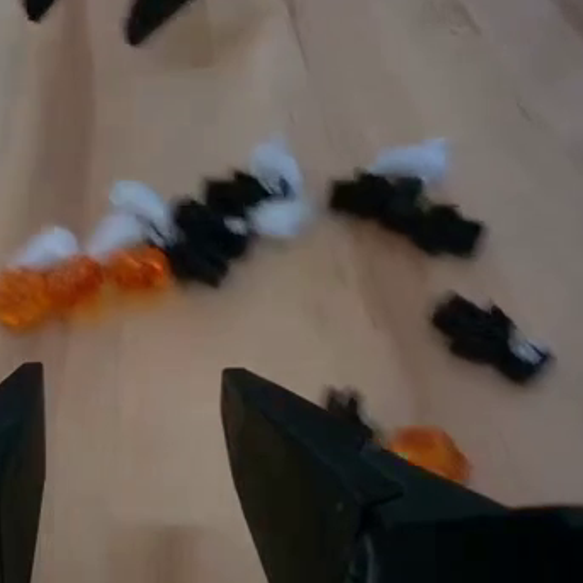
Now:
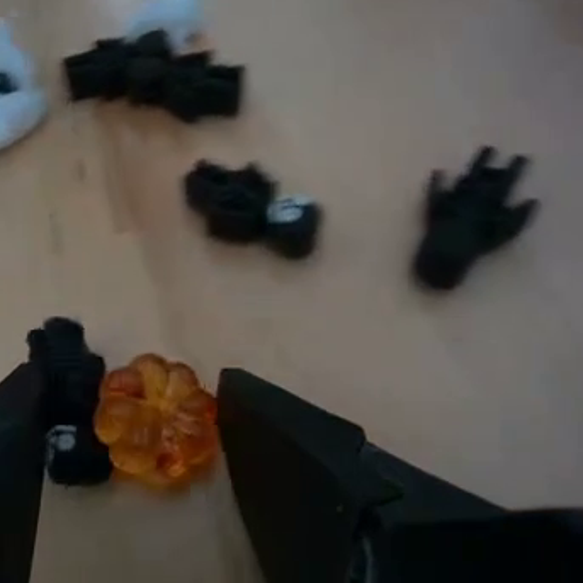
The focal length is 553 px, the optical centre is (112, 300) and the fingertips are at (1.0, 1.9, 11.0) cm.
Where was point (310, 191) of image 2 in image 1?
[534, 335]
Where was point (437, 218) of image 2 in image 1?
out of view
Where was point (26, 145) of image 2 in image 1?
[294, 240]
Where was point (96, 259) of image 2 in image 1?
[356, 345]
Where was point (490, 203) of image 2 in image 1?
out of view
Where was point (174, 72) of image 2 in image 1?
[425, 214]
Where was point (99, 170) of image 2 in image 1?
[355, 275]
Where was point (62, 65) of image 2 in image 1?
[329, 184]
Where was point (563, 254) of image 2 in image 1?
out of view
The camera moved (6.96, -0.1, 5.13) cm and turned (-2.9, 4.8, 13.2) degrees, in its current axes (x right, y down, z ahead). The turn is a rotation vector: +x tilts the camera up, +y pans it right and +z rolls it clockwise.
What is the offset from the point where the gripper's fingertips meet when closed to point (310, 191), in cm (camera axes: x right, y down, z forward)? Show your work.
In image 1: (534, 335)
Lens distortion: small
With the camera's turn undone = (534, 335) rotated by (2.9, -4.8, -13.2) degrees = (460, 219)
Parallax in x = 460 - 310 = 150 px
Pixels from centre = 460 - 112 = 348 px
Depth = (focal length * move right - pixels from centre * move ahead) / parallax = (553 * 6.96 - 348 * 5.13) / 150 = (3848.88 - 1785.24) / 150 = 2063.64 / 150 = 13.8 cm
Right of the camera = (x - centre x) * depth / focal length = (310 - 112) * 13.8 / 553 = 4.9 cm
Down from the camera = (y - centre y) * depth / focal length = (191 - 300) * 13.8 / 553 = -2.7 cm
Offset = (right, down, depth) - fingertips = (4.9, -2.7, 13.8) - (1.0, 1.9, 11.0) = (3.9, -4.6, 2.8) cm
Between the fingers? no
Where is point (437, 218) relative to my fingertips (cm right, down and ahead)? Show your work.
In image 1: out of view, so can't triangulate
Depth by eye ≈ 11.3 cm
Right of the camera = (x - centre x) * depth / focal length = (437 - 112) * 11.3 / 553 = 6.6 cm
Down from the camera = (y - centre y) * depth / focal length = (218 - 300) * 11.3 / 553 = -1.7 cm
Offset = (right, down, depth) - fingertips = (6.6, -1.7, 11.3) - (1.0, 1.9, 11.0) = (5.6, -3.6, 0.3) cm
Between the fingers? no
